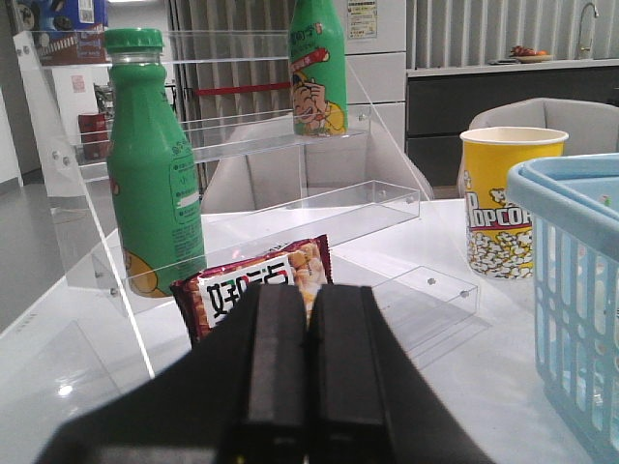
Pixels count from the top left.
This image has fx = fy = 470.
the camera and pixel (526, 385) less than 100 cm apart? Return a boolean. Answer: True
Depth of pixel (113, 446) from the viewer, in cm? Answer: Roughly 6 cm from the viewpoint.
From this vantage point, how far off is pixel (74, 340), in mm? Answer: Around 522 mm.
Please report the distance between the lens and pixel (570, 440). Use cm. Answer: 35 cm from the camera.
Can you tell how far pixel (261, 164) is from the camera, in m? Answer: It's roughly 1.08 m from the lens.
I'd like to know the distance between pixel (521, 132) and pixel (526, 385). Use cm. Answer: Just about 34 cm.
